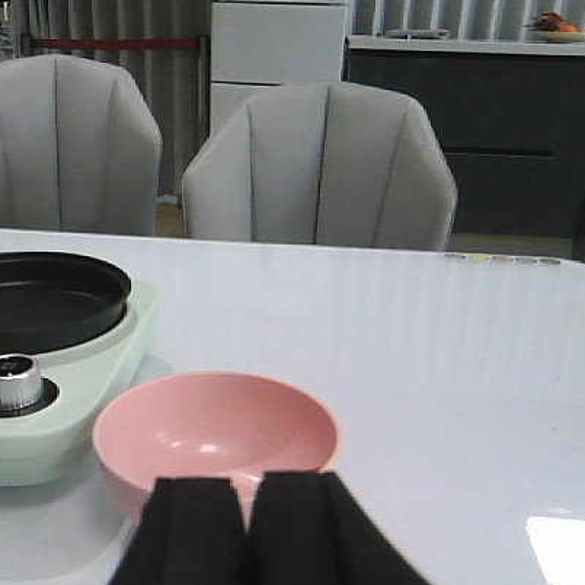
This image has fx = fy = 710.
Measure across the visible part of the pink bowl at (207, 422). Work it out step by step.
True size ≈ 12.8 cm
Opposite edges: (97, 450), (338, 437)
Apparent size = √((338 - 97)² + (450 - 437)²) = 241 px
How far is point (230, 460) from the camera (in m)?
0.432
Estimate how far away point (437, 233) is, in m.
1.205
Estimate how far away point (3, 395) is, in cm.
39.5
